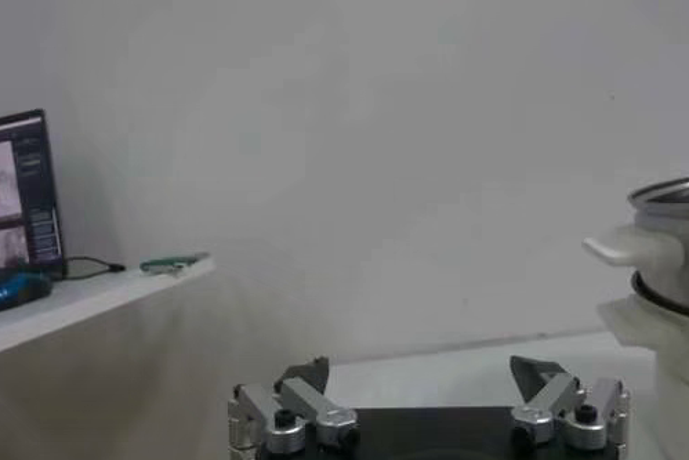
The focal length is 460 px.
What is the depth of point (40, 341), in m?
0.799
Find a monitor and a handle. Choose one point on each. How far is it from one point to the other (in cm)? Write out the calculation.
Monitor: at (4, 214), depth ≈ 67.6 cm
Handle: at (631, 246), depth ≈ 30.9 cm
Offset across the image ≈ 75.4 cm
Depth offset = 67.6 - 30.9 = 36.7 cm
Distance = √(offset across the image² + depth offset²) = √(75.4² + 36.7²) = 83.9 cm
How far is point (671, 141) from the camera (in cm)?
61.0
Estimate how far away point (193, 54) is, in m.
0.679
